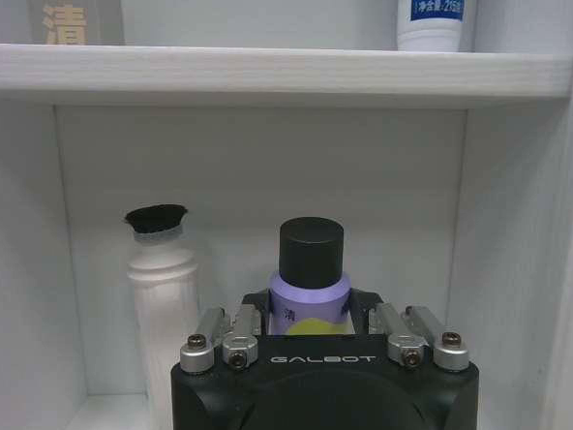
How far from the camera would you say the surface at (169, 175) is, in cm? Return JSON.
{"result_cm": 25.1}
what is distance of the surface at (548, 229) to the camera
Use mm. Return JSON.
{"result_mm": 184}
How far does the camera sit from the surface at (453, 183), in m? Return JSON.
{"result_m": 0.260}
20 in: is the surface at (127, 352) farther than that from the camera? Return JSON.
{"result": false}
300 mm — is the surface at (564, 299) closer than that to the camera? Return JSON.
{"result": true}
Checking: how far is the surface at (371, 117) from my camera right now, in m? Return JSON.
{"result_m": 0.249}
